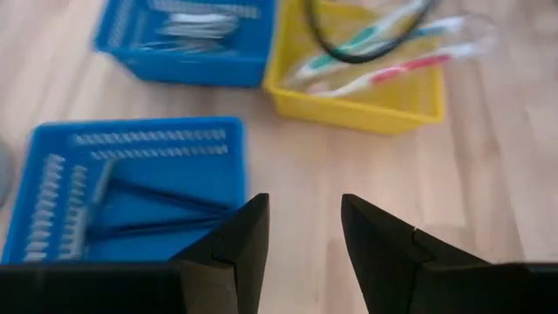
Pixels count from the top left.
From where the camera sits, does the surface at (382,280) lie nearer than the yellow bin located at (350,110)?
Yes.
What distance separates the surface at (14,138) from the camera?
Roughly 25.5 centimeters.
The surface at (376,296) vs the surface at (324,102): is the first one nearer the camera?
Yes.
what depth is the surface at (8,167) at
Roughly 24.3 centimeters.
